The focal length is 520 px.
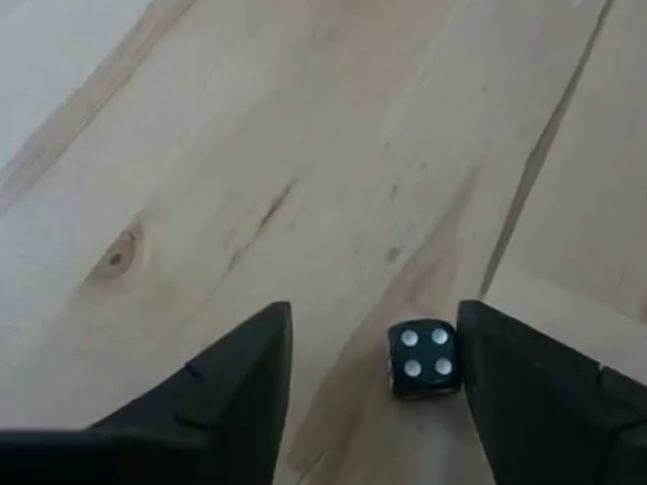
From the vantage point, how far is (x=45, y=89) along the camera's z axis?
0.16m

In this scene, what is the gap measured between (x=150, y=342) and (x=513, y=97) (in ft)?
0.38

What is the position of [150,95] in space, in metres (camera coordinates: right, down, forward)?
(-0.051, -0.044, 0.155)

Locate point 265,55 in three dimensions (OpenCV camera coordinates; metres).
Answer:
(-0.018, -0.057, 0.159)

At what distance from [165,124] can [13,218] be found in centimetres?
4.7

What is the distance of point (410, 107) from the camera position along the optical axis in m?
0.15

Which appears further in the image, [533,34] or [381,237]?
[533,34]

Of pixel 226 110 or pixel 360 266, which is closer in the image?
pixel 360 266

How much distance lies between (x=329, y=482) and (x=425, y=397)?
2.6 centimetres

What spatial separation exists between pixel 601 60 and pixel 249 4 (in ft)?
0.36

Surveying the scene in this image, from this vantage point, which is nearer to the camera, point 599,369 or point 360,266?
point 599,369

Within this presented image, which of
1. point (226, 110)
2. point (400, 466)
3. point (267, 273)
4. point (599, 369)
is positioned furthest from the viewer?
point (226, 110)

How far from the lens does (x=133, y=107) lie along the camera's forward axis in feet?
0.50

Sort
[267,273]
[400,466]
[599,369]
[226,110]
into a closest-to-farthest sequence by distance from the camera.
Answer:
[599,369] → [400,466] → [267,273] → [226,110]

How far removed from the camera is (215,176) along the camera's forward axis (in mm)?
141

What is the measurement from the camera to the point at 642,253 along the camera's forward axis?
4.89 inches

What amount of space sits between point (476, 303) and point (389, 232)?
3.3 centimetres

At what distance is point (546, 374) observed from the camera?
0.07 metres

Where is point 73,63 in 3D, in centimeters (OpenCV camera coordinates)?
(-7.8, -5.6, 16.2)

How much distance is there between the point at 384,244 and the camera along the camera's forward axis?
129 millimetres

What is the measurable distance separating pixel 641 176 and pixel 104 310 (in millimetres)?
139

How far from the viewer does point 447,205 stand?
133 millimetres

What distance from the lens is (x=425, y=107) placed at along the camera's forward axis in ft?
0.48
